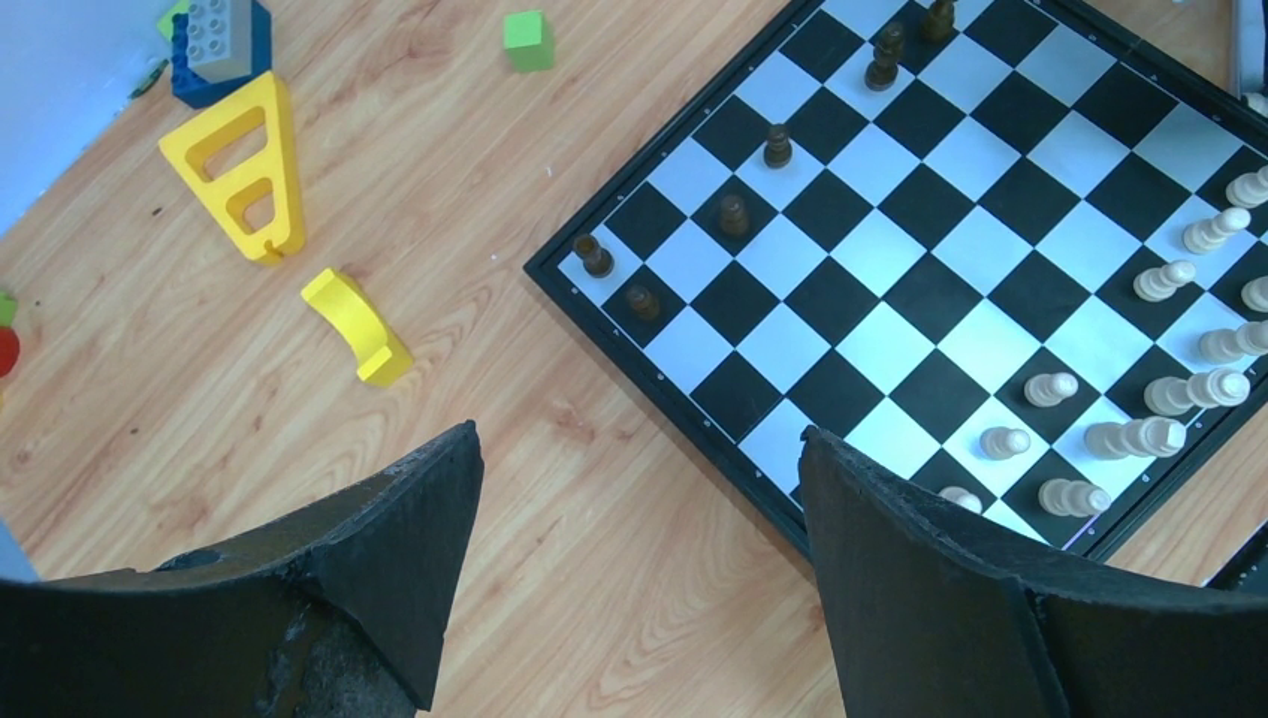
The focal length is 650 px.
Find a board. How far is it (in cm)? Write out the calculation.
Pixel: (975, 202)
Edge pixels: (746, 48), (1176, 486)
Apparent size = √((1176 - 746)² + (486 - 48)²) = 614 px
Physical size ≈ 31.5 cm
Distance from the camera = focal length × physical size / apparent size = 650 × 31.5 / 614 = 33.3 cm
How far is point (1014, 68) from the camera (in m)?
0.345
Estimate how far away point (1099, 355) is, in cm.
31.3
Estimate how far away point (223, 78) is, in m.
0.439
